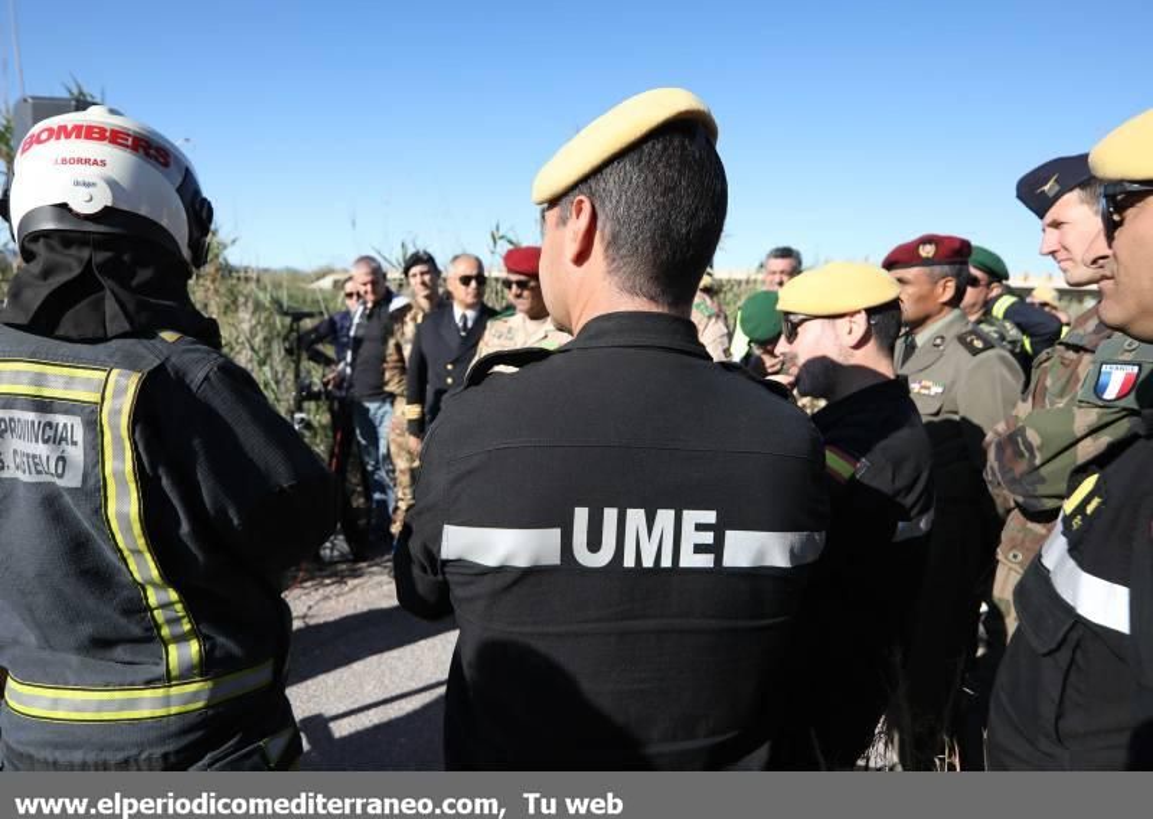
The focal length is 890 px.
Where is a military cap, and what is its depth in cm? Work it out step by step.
Pixel: (617, 137)
Endpoints: (532, 185), (695, 94)
Size in the image = √((695 − 532)² + (185 − 94)²) = 187 px
Actual size ≈ 28.2 cm
Distance = focal length × actual size ÷ size in the image = 890 × 28.2 ÷ 187 = 134.2 cm
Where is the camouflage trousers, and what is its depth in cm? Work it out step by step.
Pixel: (401, 465)
Endpoints: (398, 397), (399, 532)
Size in the image = √((399 − 398)² + (532 − 397)²) = 135 px
Actual size ≈ 71.0 cm
Distance = focal length × actual size ÷ size in the image = 890 × 71.0 ÷ 135 = 468.1 cm
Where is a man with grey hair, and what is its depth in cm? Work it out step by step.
Pixel: (371, 391)
Endpoints: (365, 255), (379, 547)
Size in the image = √((379 − 365)² + (547 − 255)²) = 292 px
Actual size ≈ 160.7 cm
Distance = focal length × actual size ÷ size in the image = 890 × 160.7 ÷ 292 = 489.8 cm
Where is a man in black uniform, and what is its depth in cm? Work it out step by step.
Pixel: (616, 486)
Endpoints: (598, 763), (644, 94)
Size in the image = √((644 − 598)² + (763 − 94)²) = 671 px
Actual size ≈ 96.2 cm
Distance = focal length × actual size ÷ size in the image = 890 × 96.2 ÷ 671 = 127.6 cm
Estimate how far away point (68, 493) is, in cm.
138.8
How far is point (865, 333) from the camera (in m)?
1.949
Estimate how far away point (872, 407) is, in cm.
184.6
